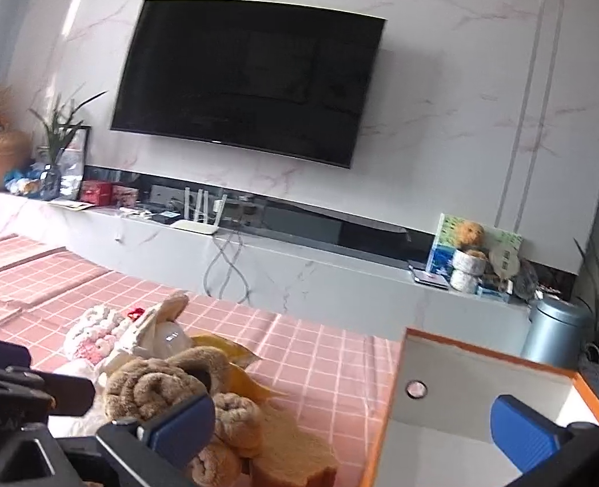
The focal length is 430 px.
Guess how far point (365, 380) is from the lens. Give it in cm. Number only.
55.0
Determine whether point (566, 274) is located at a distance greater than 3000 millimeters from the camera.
No.
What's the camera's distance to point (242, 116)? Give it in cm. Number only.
180.9
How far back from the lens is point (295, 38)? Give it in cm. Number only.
172.0
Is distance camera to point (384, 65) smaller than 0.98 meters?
No.
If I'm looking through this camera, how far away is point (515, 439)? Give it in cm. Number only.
10.8
